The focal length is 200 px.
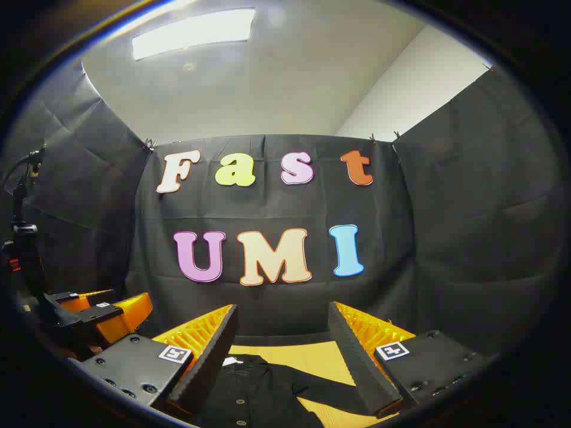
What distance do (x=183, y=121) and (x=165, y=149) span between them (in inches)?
54.80

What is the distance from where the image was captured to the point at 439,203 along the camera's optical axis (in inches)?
34.14

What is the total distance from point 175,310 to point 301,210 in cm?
92.8

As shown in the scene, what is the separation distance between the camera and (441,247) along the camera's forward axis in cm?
80.8

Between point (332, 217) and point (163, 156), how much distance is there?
117.6 centimetres

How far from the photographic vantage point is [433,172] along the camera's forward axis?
918mm

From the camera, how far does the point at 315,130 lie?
2708 mm

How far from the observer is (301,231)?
983mm

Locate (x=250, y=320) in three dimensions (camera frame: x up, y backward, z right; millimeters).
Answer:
(-595, -826, -173)

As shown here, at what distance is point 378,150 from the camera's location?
4.018ft

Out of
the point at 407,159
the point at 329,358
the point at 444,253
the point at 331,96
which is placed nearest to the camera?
the point at 329,358

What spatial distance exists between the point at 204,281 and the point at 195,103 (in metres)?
2.264

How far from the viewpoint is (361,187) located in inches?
43.77

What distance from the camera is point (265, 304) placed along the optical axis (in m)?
0.858

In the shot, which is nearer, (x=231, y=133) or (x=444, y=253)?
(x=444, y=253)

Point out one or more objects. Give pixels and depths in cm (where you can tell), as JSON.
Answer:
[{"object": "table", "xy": [317, 360], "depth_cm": 53.3}, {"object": "garment", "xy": [250, 386]}, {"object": "cable", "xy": [8, 173]}]

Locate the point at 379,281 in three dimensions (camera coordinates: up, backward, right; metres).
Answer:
(-0.398, -0.913, 0.511)

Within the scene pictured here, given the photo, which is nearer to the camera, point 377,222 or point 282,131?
point 377,222
